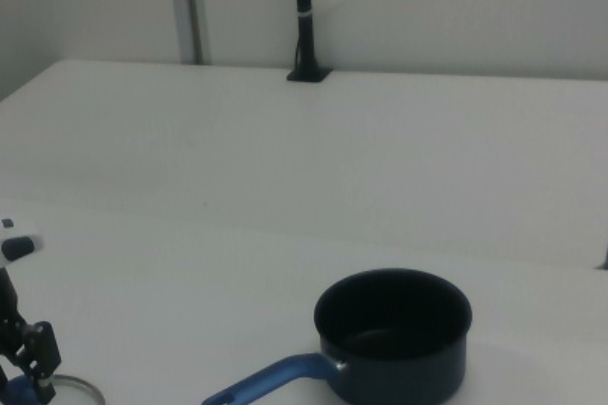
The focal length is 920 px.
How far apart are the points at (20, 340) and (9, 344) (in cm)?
1.4
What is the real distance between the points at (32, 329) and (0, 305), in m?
0.042
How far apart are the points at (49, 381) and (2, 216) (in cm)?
19.2
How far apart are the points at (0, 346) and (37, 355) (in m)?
0.042
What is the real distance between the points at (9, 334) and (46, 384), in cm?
7.6
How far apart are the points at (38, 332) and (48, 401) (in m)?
0.102
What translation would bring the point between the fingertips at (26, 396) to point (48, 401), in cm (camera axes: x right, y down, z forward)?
2.8, 0.2, -2.5
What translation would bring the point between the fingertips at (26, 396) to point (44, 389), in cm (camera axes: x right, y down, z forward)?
2.6, -1.4, -3.7
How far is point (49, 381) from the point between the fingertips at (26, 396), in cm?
5.1
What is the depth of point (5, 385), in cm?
107.0
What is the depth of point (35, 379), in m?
1.006
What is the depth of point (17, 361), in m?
0.992
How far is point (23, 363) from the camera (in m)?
0.996
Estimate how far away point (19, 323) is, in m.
0.985
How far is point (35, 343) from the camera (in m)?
0.966
